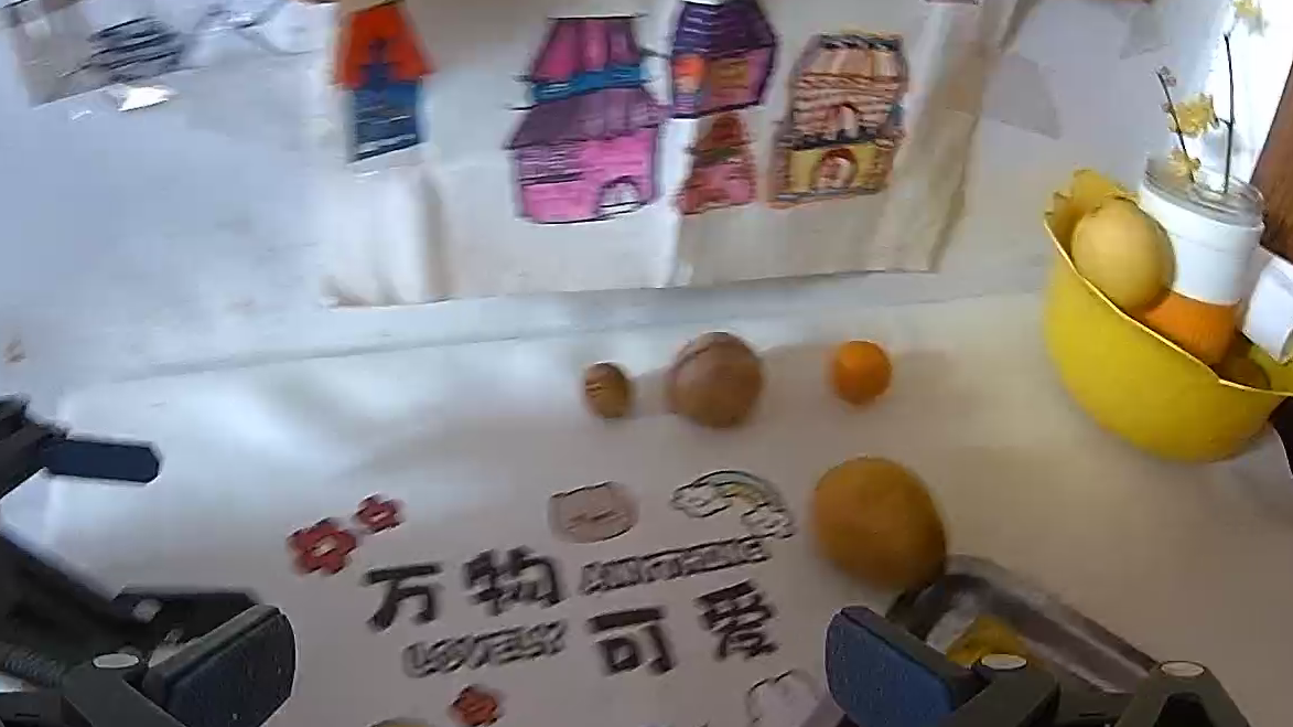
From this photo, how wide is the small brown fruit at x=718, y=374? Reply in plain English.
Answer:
The small brown fruit at x=718, y=374 has a width of 0.046 meters.
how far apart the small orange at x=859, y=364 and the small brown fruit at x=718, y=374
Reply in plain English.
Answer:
The small orange at x=859, y=364 and the small brown fruit at x=718, y=374 are 0.087 meters apart.
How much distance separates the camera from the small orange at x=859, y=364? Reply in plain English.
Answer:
The camera is separated from the small orange at x=859, y=364 by 0.426 meters.
